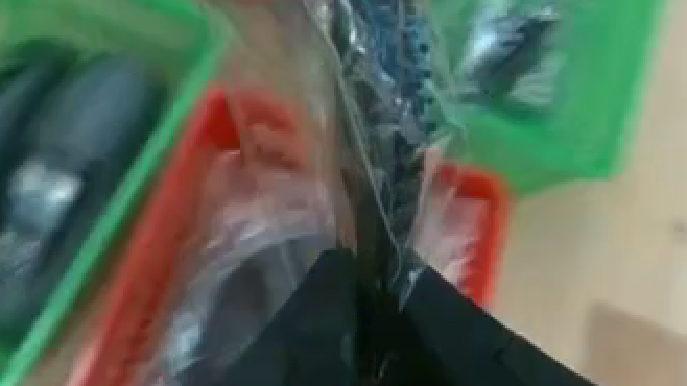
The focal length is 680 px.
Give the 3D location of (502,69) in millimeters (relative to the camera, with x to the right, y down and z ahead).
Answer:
(73, -57, 312)

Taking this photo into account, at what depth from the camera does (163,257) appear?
0.22 m

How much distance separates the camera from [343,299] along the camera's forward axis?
0.281 feet

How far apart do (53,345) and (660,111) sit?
29.6 cm

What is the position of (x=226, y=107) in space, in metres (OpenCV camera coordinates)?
(-0.042, -0.031, 0.240)

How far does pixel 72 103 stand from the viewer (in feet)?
0.79

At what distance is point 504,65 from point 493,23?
0.02m

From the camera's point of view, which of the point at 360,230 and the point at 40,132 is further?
the point at 40,132

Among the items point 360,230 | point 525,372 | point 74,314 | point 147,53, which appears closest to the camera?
point 525,372

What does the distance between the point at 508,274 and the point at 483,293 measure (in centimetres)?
6.8

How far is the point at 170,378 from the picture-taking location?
0.23 m

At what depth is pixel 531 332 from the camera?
0.28m

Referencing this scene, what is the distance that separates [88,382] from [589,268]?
0.688ft

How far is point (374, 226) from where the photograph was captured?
0.09 m

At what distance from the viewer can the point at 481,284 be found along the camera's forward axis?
0.23 meters

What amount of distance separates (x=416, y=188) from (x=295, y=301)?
0.02 meters

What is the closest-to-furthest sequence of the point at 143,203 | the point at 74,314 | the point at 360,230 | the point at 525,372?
the point at 525,372 < the point at 360,230 < the point at 143,203 < the point at 74,314

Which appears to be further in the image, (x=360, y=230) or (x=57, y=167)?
(x=57, y=167)

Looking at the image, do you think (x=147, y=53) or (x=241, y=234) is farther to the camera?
(x=147, y=53)

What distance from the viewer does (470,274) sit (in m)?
0.23

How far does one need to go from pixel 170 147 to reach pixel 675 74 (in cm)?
26.3

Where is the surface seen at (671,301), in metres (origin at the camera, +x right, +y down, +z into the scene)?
(0.141, 0.047, 0.300)

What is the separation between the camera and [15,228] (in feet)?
0.75
